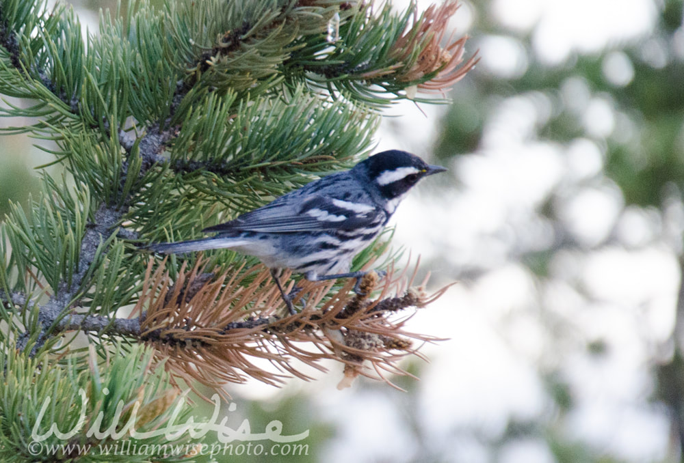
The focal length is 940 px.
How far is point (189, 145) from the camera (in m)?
0.289
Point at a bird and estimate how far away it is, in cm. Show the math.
Location: (319, 221)
Endpoints: (150, 250), (444, 170)
Apparent span = sqrt((444 - 150)^2 + (250 - 170)^2) = 305 px
Physical span ≈ 12.0 cm
Depth = focal length * physical span / apparent span = 940 * 12.0 / 305 = 37.0 cm
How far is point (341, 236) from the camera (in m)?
0.370
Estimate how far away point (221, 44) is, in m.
0.274
